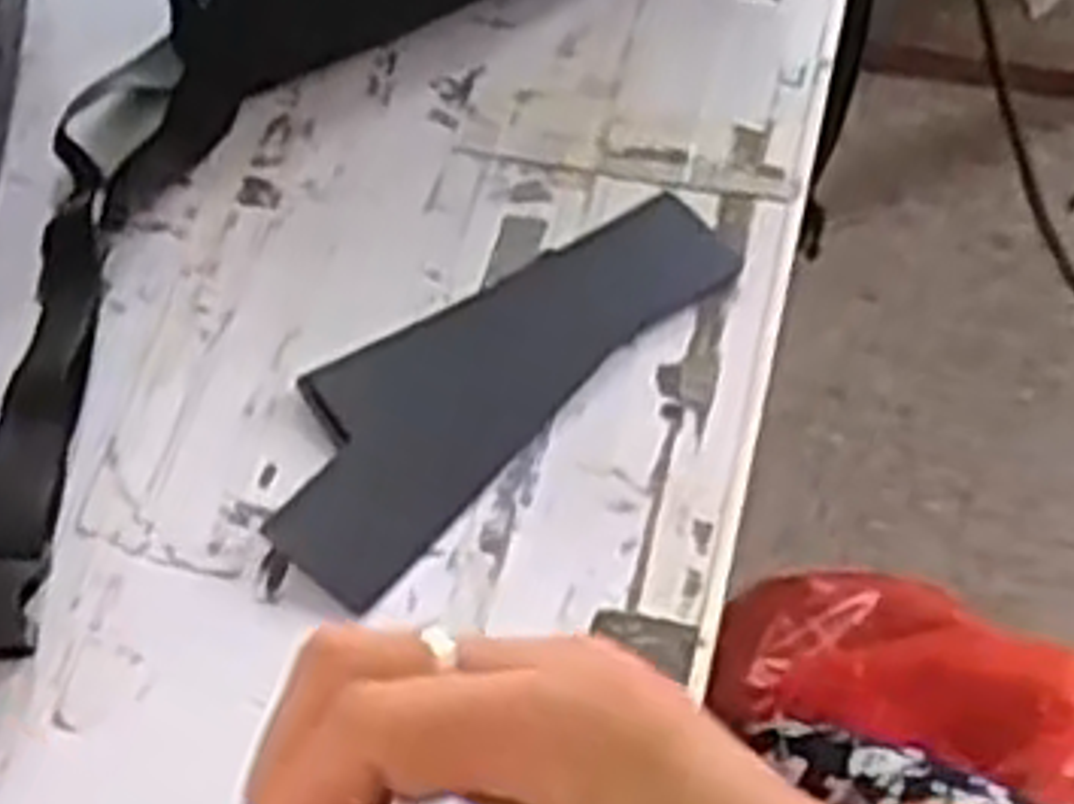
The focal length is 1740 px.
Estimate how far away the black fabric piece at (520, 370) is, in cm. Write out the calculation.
Edge pixels: (270, 564), (674, 197)
Physical size ≈ 18.6 cm
Size in the image = sqrt((674 - 270)^2 + (564 - 197)^2) = 546 px
Depth = focal length * physical size / size in the image = 1740 * 18.6 / 546 = 59.3 cm
